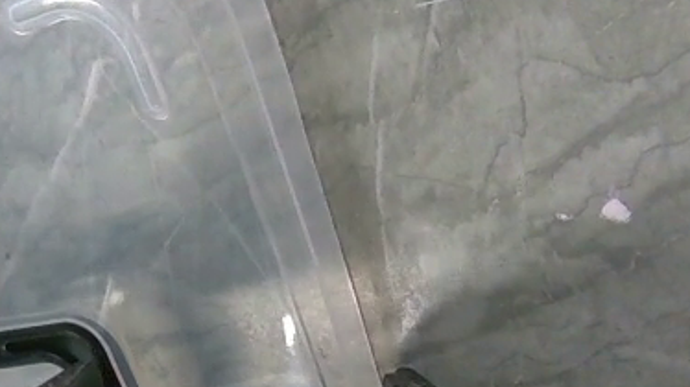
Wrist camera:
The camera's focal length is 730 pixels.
The distance from the fingertips to the lid is 72 mm.
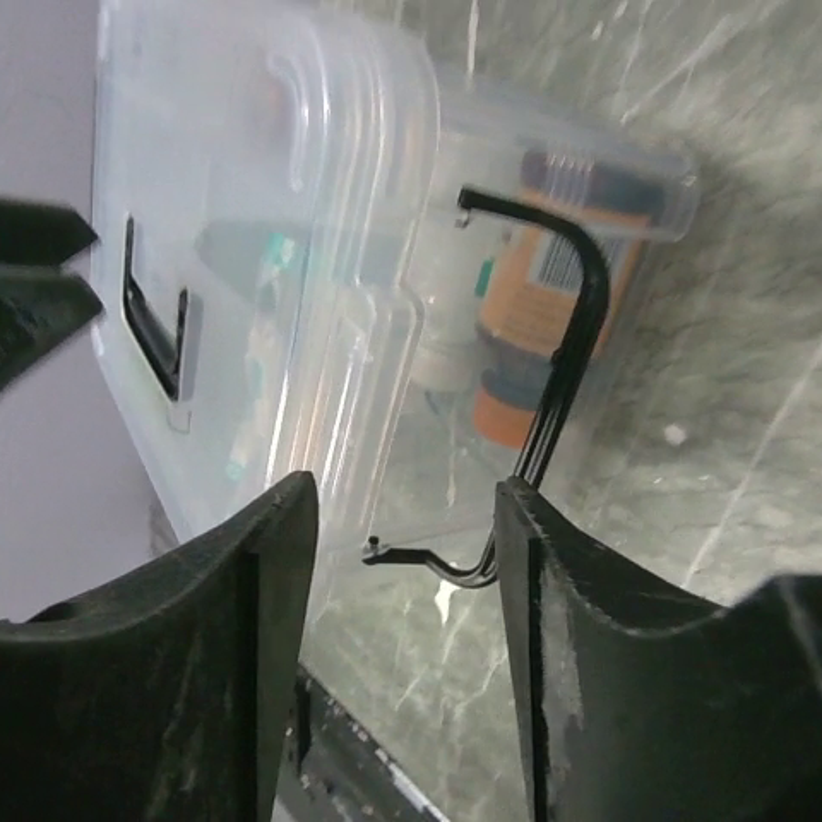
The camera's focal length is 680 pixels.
The distance from the fingertips to the handle seen at (163, 351) is 124 mm.
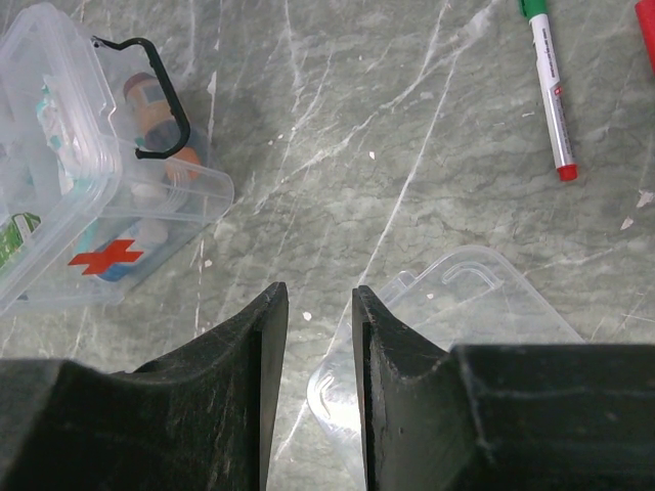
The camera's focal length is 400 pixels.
The distance from the fingertips to the box seen at (94, 215) is 185 mm.
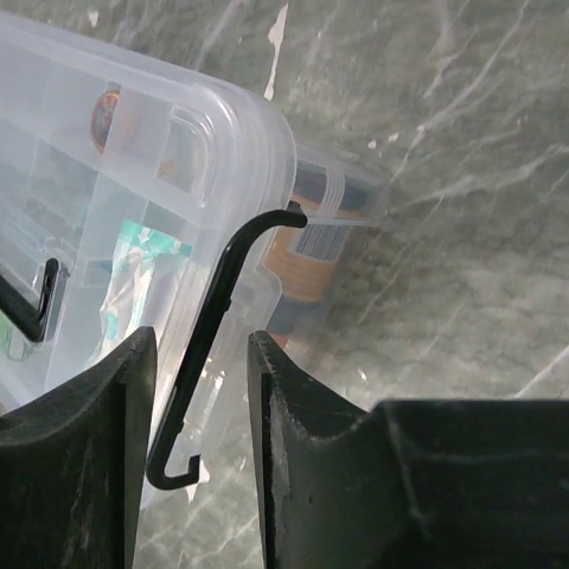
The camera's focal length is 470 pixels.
The distance from the fingertips to the handle seen at (31, 319) is 94 mm.
